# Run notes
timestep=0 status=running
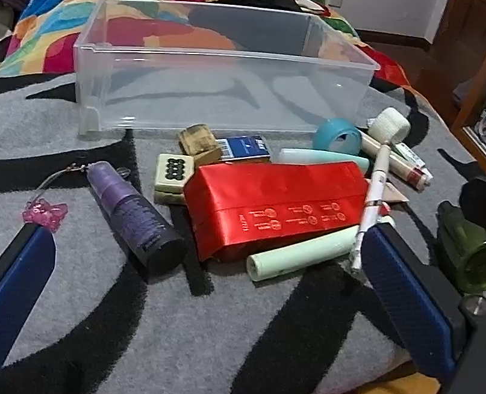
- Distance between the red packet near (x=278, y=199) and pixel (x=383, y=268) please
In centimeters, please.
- approximately 12.6 cm
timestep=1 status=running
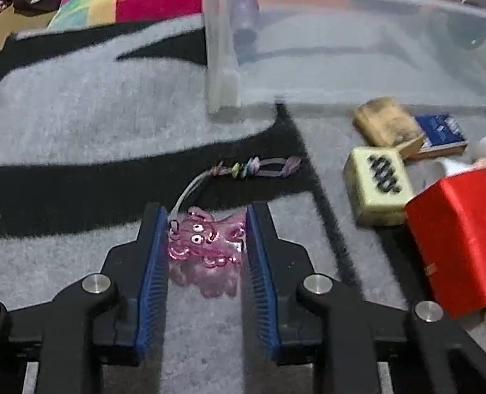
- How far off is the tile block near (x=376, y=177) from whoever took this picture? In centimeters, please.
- approximately 15.7 cm
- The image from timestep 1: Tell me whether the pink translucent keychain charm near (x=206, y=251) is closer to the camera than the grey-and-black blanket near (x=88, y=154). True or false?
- true
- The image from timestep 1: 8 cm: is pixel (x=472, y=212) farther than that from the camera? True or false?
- true
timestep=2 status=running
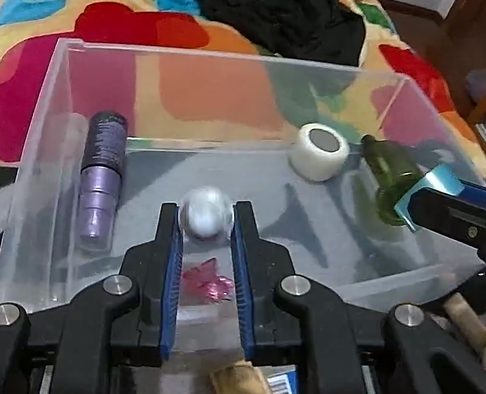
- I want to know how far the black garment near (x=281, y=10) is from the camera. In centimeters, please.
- approximately 54.9 cm
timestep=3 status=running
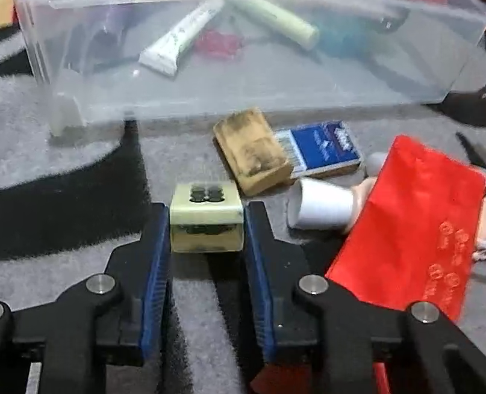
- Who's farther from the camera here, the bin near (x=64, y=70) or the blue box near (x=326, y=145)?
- the blue box
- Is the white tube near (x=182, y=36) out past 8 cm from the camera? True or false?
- true
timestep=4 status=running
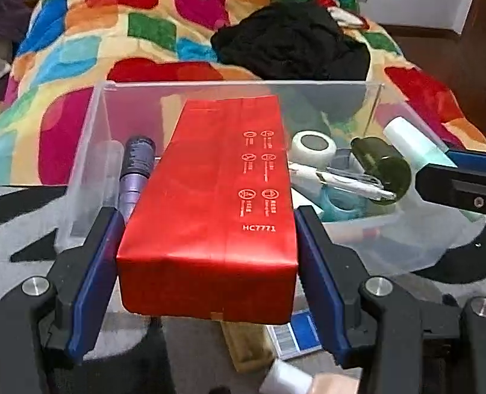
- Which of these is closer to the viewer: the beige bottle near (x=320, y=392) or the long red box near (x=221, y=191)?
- the long red box
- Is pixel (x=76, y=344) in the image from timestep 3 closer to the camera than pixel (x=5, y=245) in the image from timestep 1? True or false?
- true
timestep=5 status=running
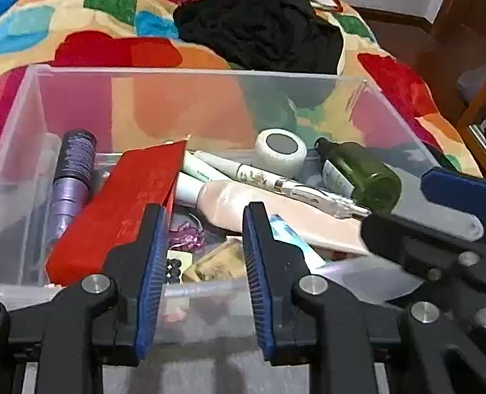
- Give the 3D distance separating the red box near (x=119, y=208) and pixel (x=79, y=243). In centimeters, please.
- approximately 3.4 cm
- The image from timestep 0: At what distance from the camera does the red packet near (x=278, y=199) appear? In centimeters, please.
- approximately 22.0 cm
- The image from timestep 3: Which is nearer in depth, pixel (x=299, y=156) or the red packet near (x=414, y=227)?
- the red packet near (x=414, y=227)
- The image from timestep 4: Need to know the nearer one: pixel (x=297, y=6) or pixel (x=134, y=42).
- pixel (x=134, y=42)
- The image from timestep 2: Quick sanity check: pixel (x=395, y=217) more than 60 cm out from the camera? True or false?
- false
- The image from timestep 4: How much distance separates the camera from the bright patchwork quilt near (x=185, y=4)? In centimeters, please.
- approximately 68.8 cm
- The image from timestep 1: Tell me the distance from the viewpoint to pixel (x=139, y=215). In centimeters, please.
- approximately 15.0 cm
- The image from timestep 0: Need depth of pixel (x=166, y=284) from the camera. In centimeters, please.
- approximately 19.4 cm
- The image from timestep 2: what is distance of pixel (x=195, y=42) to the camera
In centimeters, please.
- approximately 38.1 cm
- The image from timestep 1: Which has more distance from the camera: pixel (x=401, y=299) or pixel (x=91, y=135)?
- pixel (x=91, y=135)
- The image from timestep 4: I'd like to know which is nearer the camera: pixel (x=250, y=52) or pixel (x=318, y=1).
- pixel (x=250, y=52)
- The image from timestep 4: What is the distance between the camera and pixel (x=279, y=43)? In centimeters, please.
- approximately 63.2 cm
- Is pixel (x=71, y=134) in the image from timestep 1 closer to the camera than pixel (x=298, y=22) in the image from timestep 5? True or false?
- true
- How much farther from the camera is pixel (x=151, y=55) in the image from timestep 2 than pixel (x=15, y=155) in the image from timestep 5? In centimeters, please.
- 3.6 cm
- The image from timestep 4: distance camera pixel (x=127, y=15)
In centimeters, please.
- approximately 61.4 cm
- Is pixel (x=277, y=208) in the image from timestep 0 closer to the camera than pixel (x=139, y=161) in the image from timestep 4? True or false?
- true
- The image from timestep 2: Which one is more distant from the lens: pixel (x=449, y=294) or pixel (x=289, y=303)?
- pixel (x=449, y=294)
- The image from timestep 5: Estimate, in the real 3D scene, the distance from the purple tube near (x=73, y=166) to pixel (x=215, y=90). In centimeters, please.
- approximately 10.9 cm
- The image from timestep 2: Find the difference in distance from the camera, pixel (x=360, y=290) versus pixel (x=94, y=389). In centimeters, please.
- approximately 8.5 cm
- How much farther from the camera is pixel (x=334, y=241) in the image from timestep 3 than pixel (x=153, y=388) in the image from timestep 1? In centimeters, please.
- 4.9 cm
